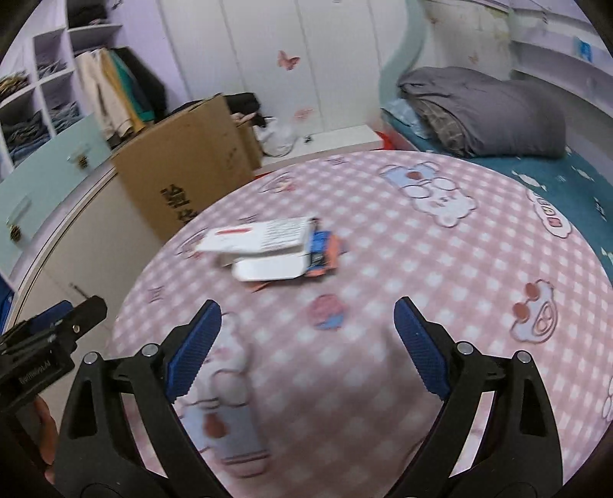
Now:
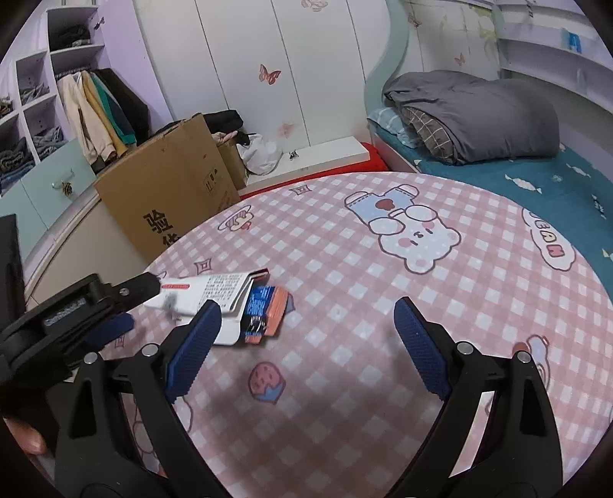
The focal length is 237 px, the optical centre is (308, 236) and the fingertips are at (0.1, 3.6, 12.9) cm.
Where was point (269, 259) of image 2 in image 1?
[317, 213]
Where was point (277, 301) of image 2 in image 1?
[333, 243]
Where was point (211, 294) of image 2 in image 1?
[274, 235]
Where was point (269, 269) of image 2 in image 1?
[321, 219]
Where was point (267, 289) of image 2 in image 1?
[324, 233]
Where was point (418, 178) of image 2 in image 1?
[440, 158]
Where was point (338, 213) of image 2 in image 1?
[375, 180]
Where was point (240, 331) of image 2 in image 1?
[303, 265]
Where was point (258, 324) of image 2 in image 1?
[320, 259]
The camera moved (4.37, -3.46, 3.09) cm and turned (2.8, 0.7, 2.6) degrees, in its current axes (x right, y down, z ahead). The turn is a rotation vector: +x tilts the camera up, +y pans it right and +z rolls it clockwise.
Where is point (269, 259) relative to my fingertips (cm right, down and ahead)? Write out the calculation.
Same point in image 1: (317, 213)
Lens distortion: small
With the camera's turn undone = (317, 213) rotated by (-2.8, -0.7, -2.6) degrees = (313, 224)
Parallax in x = 313 - 269 = 44 px
Pixels from centre = 313 - 308 = 5 px
Depth = (focal length * move right - pixels from centre * move ahead) / parallax = (237 * 4.37 - 5 * 3.09) / 44 = (1035.69 - 15.45) / 44 = 1020.24 / 44 = 23.2 cm
Right of the camera = (x - centre x) * depth / focal length = (269 - 308) * 23.2 / 237 = -3.8 cm
Down from the camera = (y - centre y) * depth / focal length = (259 - 236) * 23.2 / 237 = 2.3 cm
From the fingertips = (right, down, depth) - fingertips = (-3.8, 2.3, 23.2) - (0.1, 3.6, 12.9) = (-3.9, -1.3, 10.3) cm
Is that point where the fingertips would close? no
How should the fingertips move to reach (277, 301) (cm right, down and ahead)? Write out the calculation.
Same point in image 1: (333, 243)
Lens distortion: small
With the camera's turn undone = (333, 243) rotated by (-2.8, -0.7, -2.6) degrees = (331, 254)
Parallax in x = 331 - 277 = 54 px
Pixels from centre = 331 - 308 = 23 px
Depth = (focal length * move right - pixels from centre * move ahead) / parallax = (237 * 4.37 - 23 * 3.09) / 54 = (1035.69 - 71.07) / 54 = 964.62 / 54 = 17.9 cm
Right of the camera ~ -2.4 cm
Down from the camera ~ 5.1 cm
From the fingertips = (right, down, depth) - fingertips = (-2.4, 5.1, 17.9) - (0.1, 3.6, 12.9) = (-2.5, 1.5, 5.0) cm
Is that point where the fingertips would close? no
